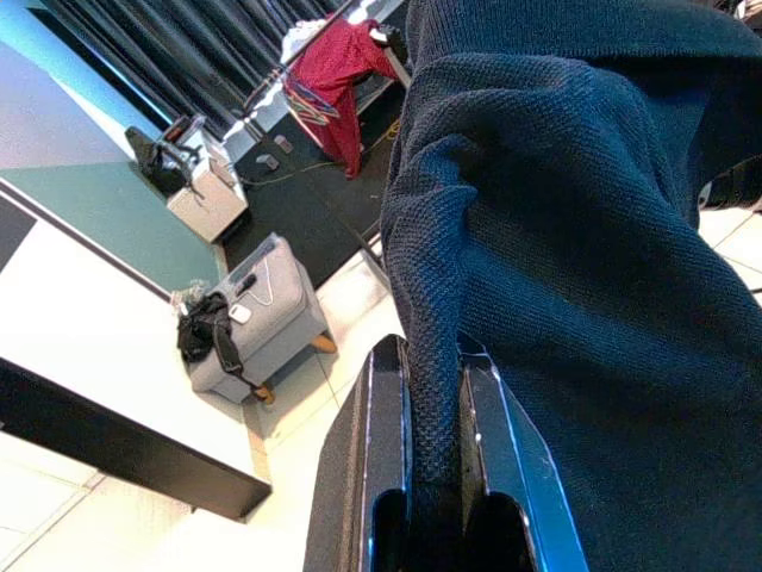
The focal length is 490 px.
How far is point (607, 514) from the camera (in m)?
0.097
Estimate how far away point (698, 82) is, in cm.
12.2
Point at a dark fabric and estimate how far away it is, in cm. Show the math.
Location: (569, 124)
Edge pixels: (393, 286), (743, 286)
Span in the image = 743 - 393 = 350 px
Physical span ≈ 6.9 cm
Depth = focal length × physical span / span in the image = 490 × 6.9 / 350 = 9.7 cm
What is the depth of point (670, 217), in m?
0.093
